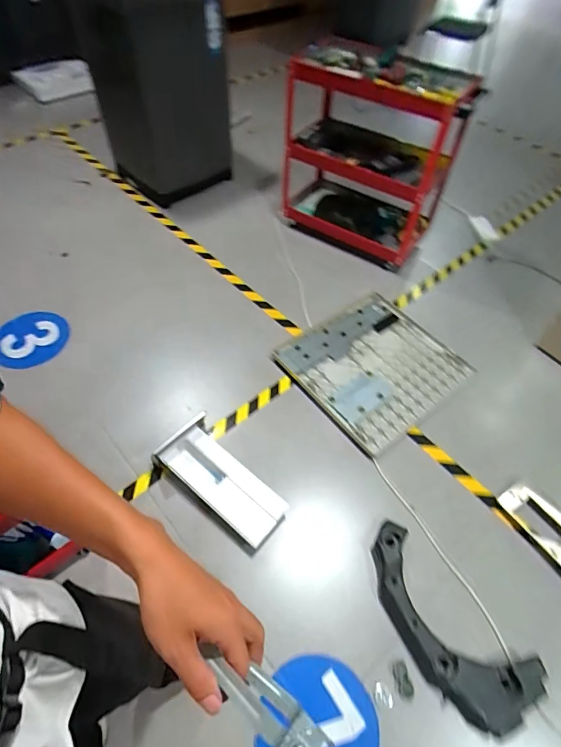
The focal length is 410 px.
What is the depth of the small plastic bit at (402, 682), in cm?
104.2
